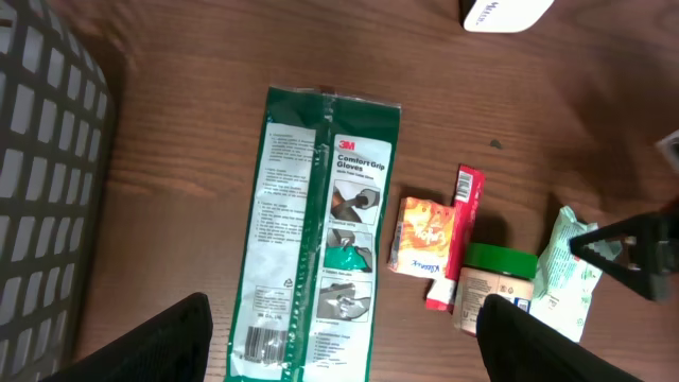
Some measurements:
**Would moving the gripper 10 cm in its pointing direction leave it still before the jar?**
yes

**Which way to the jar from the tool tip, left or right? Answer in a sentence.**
I'm going with right.

